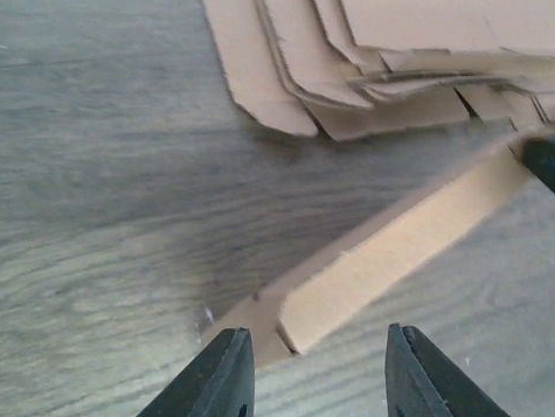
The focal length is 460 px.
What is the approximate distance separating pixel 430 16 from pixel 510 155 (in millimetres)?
279

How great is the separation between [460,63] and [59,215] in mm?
372

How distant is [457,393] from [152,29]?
39.6 cm

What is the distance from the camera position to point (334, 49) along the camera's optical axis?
424 millimetres

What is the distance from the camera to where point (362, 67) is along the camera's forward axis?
423 millimetres

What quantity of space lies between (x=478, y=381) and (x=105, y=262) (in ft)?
0.98

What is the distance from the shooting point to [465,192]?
9.85 inches

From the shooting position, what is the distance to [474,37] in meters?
0.49

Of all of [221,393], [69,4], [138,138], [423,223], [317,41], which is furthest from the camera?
[317,41]

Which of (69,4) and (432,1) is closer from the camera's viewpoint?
(69,4)

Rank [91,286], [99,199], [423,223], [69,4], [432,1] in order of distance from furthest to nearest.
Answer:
[432,1]
[69,4]
[99,199]
[91,286]
[423,223]

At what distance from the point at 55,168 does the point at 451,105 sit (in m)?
0.35

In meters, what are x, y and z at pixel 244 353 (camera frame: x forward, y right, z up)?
(0.086, -0.006, -0.026)

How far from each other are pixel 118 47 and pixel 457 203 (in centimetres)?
29.3

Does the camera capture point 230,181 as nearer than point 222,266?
No

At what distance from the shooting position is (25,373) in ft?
0.94

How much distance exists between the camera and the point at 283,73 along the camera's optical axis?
40.2cm

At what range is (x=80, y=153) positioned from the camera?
33.9 cm

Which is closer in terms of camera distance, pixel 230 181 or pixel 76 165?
pixel 76 165

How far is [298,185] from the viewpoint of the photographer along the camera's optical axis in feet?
1.24

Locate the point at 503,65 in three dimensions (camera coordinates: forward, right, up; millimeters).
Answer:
(456, 238, 150)

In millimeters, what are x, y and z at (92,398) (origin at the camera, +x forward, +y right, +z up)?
(290, -111, -115)

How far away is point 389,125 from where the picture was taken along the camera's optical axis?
1.334 ft
